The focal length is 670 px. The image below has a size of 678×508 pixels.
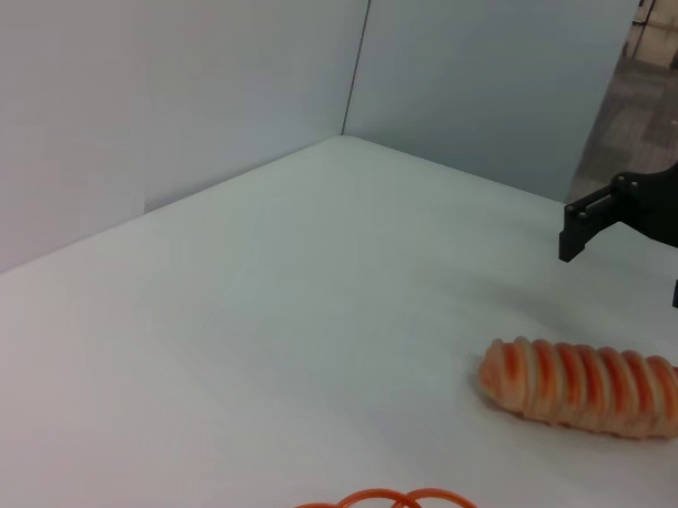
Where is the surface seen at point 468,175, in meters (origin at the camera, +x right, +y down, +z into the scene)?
(0.156, -0.094, 0.814)

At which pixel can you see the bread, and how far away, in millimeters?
(588, 387), 402 millimeters

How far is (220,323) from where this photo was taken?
1.480 ft

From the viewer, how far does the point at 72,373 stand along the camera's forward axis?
38.4cm

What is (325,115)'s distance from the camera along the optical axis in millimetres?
804

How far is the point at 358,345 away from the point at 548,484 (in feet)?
0.480

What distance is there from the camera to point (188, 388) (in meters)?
0.388

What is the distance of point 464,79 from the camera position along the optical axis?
800 mm

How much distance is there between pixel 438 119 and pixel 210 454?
58.2cm

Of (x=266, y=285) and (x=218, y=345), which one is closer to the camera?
(x=218, y=345)

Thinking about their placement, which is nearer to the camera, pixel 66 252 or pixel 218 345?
pixel 218 345

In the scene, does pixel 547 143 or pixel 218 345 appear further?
pixel 547 143

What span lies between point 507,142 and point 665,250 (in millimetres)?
215

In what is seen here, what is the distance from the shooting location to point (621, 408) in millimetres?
401

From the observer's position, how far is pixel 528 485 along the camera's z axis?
0.368 meters

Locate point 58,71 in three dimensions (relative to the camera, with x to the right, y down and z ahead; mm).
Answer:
(-179, -117, 435)

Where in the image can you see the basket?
[388, 501]

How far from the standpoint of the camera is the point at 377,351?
0.454m

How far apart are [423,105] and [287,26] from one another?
0.766ft
